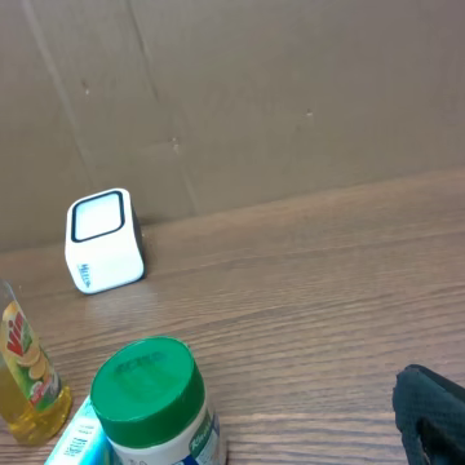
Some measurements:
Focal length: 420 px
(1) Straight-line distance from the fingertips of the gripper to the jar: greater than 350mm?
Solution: no
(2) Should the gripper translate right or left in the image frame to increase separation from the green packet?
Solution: right
